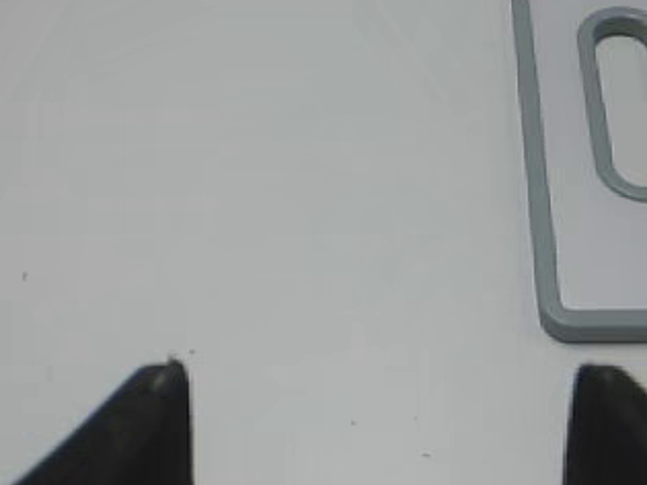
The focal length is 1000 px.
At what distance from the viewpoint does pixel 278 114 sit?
0.465 metres

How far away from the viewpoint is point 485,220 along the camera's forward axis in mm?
414

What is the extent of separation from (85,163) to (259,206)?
0.292ft

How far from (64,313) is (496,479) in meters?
0.185

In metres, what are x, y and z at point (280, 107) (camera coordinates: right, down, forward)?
(-0.020, -0.063, 0.466)

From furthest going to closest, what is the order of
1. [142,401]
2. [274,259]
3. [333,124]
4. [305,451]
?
[333,124], [274,259], [305,451], [142,401]

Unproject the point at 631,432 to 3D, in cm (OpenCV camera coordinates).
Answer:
(3.0, 1.8, 9.8)

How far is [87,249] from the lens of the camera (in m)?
0.435

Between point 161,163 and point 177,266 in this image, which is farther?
point 161,163

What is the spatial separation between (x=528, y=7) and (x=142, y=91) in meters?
0.190

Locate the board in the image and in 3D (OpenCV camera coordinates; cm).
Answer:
(557, 120), at (10.2, -5.3, 43.4)

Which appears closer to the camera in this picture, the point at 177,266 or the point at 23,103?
the point at 177,266

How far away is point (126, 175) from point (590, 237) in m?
0.205

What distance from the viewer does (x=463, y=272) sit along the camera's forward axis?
0.402m

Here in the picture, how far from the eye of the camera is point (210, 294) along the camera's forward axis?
41.3 centimetres

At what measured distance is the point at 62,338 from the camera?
0.411 meters

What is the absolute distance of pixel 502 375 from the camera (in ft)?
1.229

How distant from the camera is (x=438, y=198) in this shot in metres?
0.425
